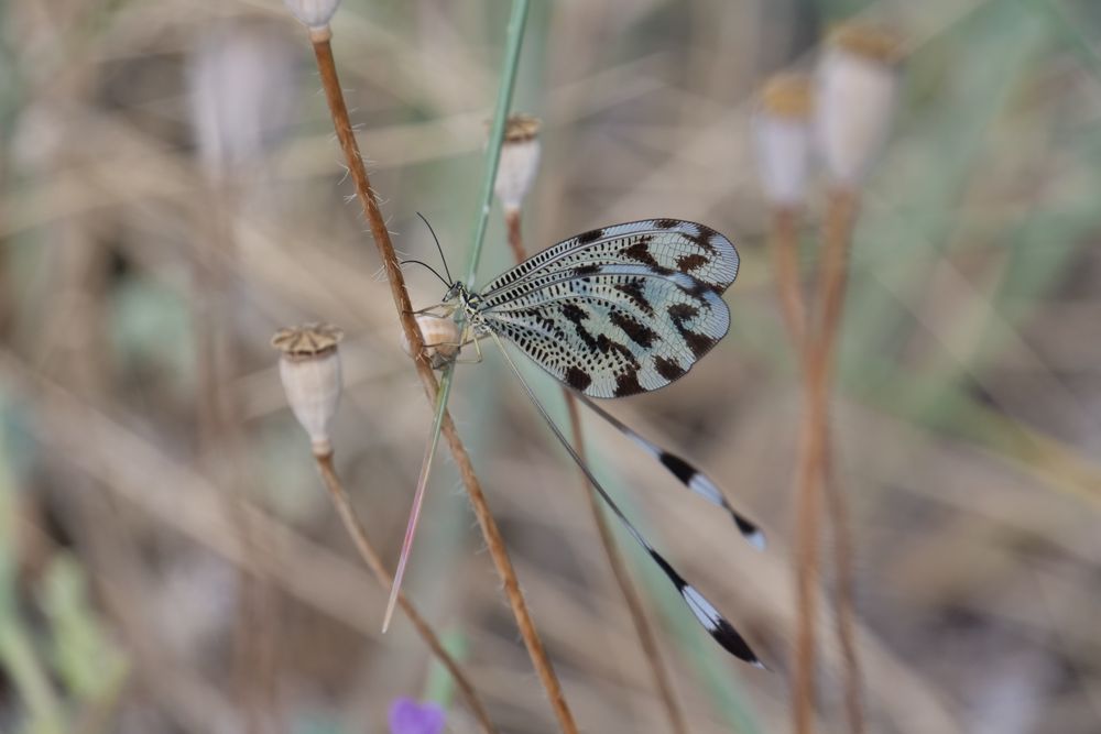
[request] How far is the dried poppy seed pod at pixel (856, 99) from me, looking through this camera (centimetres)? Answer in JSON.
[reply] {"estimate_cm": 19.9}
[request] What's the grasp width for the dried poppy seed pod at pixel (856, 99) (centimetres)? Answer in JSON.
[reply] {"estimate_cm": 0.9}
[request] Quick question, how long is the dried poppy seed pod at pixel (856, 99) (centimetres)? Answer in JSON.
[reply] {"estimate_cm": 1.8}
